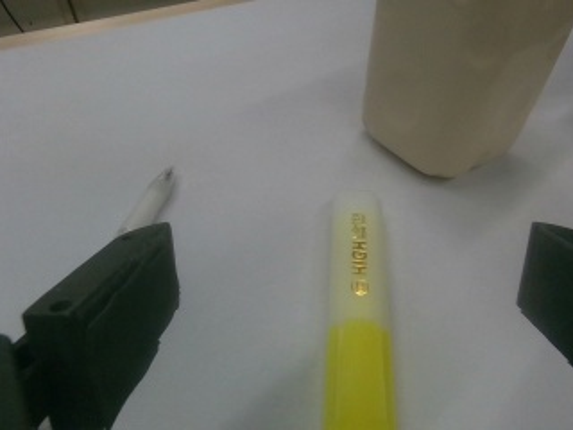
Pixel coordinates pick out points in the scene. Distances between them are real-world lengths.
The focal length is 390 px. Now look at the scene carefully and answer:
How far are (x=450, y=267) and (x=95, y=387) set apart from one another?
0.539 feet

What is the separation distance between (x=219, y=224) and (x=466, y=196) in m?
0.141

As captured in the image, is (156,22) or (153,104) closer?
(153,104)

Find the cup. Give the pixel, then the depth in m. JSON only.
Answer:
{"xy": [462, 72], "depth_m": 0.175}

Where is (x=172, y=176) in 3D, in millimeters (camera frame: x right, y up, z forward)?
(-65, 22, 229)

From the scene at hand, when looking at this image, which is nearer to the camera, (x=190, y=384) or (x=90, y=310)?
(x=90, y=310)

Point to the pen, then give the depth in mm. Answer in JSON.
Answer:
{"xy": [147, 199], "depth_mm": 207}

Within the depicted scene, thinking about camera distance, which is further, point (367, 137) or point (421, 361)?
point (367, 137)

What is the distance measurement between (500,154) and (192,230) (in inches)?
7.84

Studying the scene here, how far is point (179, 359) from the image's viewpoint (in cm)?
15.6

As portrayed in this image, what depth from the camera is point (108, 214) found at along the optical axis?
0.211 metres

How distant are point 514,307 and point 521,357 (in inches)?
0.96

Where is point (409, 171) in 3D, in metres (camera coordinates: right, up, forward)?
(0.076, 0.027, 0.236)

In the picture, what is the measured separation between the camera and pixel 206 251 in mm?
193

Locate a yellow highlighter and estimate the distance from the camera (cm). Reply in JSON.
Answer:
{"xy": [359, 309], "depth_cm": 15.3}

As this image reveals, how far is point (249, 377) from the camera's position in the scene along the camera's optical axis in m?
0.150

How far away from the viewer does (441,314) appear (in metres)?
0.167

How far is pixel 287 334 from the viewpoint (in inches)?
6.38

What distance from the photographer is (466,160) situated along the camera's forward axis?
21.2cm

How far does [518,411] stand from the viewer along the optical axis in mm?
139
